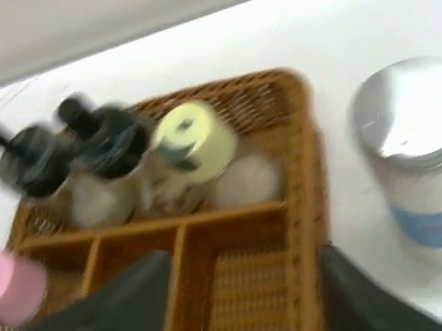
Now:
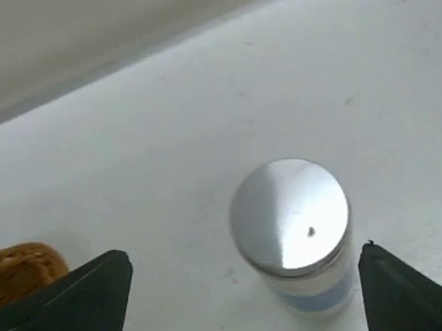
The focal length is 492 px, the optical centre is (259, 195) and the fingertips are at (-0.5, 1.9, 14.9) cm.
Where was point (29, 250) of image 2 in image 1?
[278, 74]
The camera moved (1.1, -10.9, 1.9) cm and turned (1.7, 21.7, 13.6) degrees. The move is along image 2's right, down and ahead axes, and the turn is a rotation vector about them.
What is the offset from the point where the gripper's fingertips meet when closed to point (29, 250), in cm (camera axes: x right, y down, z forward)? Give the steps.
Same point in image 1: (278, 74)
Lens distortion: small
Corrected for the turn = (278, 74) rotated by (-1.7, -21.7, -13.6) degrees = (57, 103)
Shift in y = 103 − 250 = -147 px
Pixels from centre = 103 − 195 = -92 px
Depth = (focal length × move down − pixels from centre × move ahead) / shift = (492 × (-10.9) − (-92) × 1.9) / (-147) = (-5362.8 − (-174.8)) / (-147) = -5188 / (-147) = 35.3 cm
Right of the camera ≈ -16.7 cm
Down from the camera ≈ 4.0 cm
Offset = (right, down, depth) − fingertips = (-16.7, 4.0, 35.3) − (-0.5, 1.9, 14.9) = (-16.2, 2.1, 20.4) cm
Between the fingers? no
